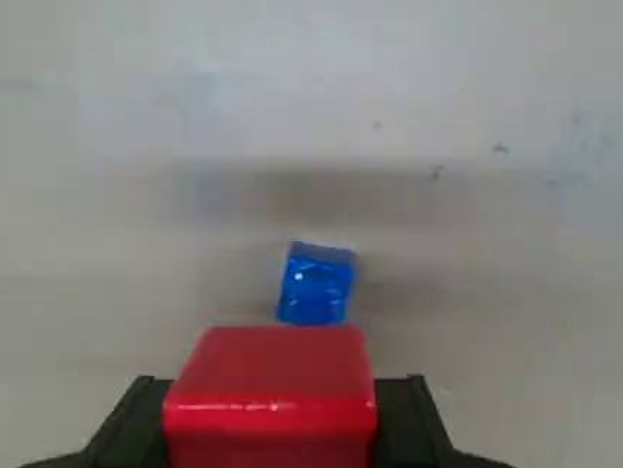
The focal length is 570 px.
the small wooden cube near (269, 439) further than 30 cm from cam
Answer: Nope
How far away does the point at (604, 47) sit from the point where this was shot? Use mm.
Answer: 267
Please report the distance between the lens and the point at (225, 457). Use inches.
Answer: 4.7
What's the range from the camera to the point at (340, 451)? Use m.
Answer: 0.120
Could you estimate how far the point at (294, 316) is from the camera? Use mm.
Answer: 261
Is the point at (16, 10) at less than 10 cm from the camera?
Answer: Nope
